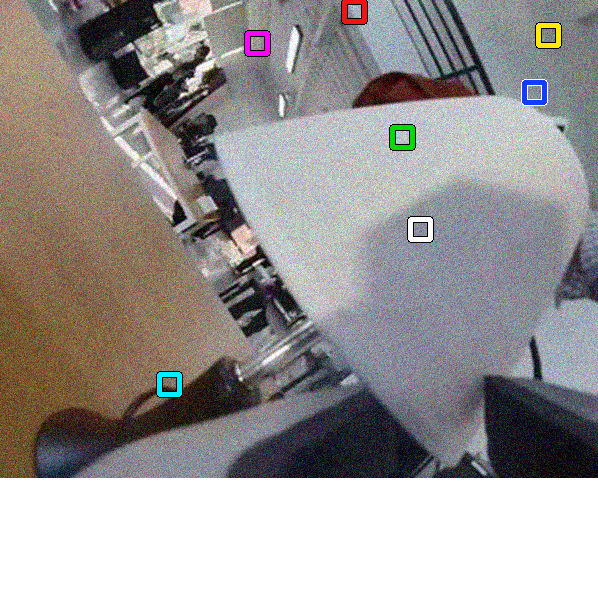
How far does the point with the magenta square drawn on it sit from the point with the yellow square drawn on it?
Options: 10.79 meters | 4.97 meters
4.97 meters
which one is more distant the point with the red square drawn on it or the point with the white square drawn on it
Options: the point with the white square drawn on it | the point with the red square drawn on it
the point with the red square drawn on it
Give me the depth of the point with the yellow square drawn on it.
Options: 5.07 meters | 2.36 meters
2.36 meters
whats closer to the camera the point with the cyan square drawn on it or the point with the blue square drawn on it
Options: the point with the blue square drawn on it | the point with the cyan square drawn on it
the point with the cyan square drawn on it
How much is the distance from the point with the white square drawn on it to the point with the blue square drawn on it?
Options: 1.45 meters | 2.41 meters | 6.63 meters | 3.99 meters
3.99 meters
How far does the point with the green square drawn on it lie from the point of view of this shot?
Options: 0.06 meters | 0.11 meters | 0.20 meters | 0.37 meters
0.11 meters
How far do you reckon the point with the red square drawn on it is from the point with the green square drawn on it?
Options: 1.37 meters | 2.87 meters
2.87 meters
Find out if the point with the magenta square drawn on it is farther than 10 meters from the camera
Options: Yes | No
No
